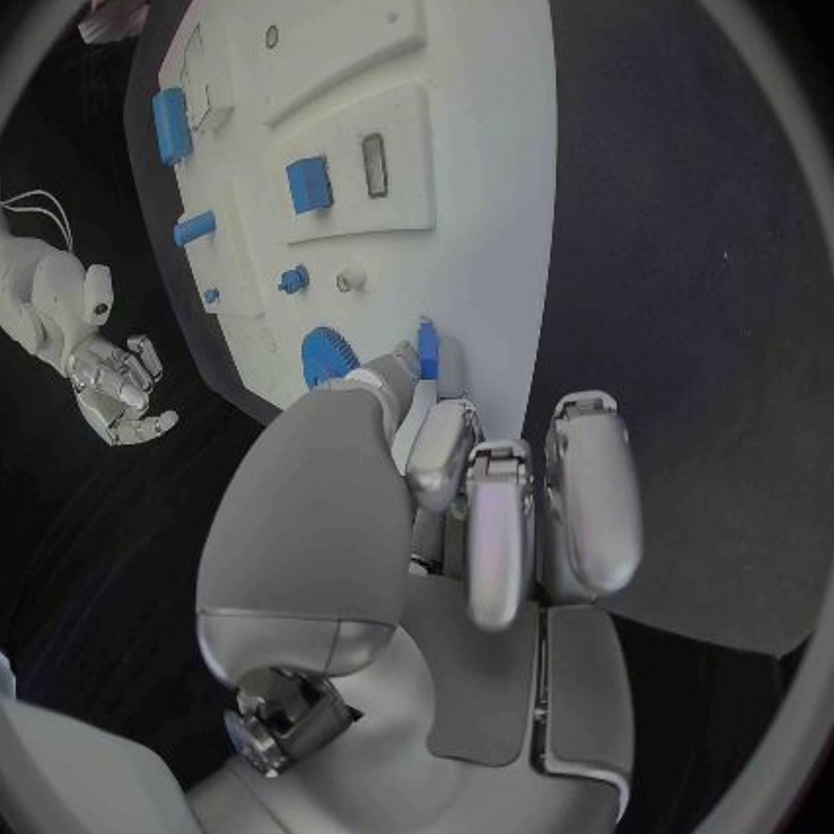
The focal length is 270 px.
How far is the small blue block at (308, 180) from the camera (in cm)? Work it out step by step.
Actual span ~ 2.3 cm
Opposite edges: (304, 159), (314, 209)
Span in the image = sqrt((314 - 304)**2 + (209 - 159)**2) = 51 px
Distance = focal length * actual span / span in the image = 270 * 2.3 / 51 = 12.2 cm
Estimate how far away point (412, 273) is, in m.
0.143
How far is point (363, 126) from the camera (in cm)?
10.1
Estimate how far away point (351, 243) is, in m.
0.153
